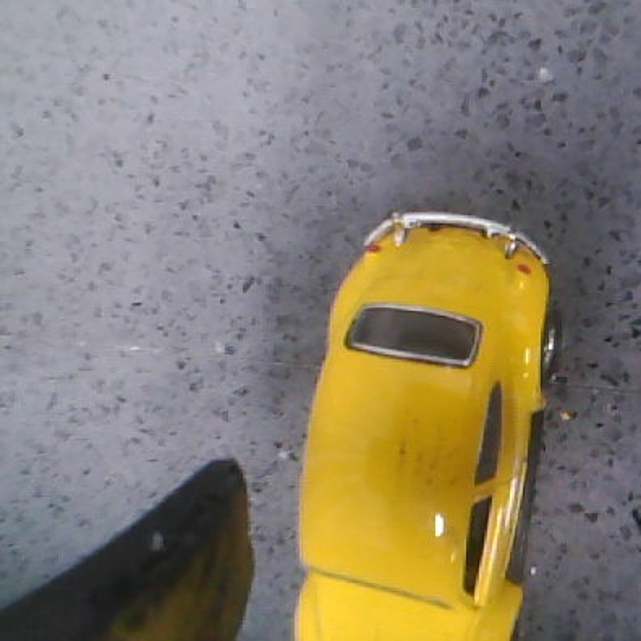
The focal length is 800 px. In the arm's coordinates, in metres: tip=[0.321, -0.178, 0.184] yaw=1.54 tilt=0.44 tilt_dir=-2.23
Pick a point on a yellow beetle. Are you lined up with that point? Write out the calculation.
Yellow beetle: pixel (424, 437)
Spot straight below the gripper: (495, 492)
Error right in the picture ≈ -0.011 m
Error up in the picture ≈ 0.011 m
Picture right, in the arm's axes = (cos(yaw), sin(yaw)) = (cos(1.54), sin(1.54)) = (0.031, 1.000)
Picture up, in the arm's axes = (-sin(yaw), cos(yaw)) = (-1.000, 0.031)
Move = error right · picture right + error up · picture up = -0.011 · (0.031, 1.000) + 0.011 · (-1.000, 0.031) = (-0.011, -0.011) m
Target = tip + move = (0.321, -0.178) + (-0.011, -0.011) = (0.310, -0.189) m
Length of the move = √((-0.011)² + (-0.011)²) = 0.016 m
Lined up (within 0.02 m)? 0.016 < 0.02, so yes
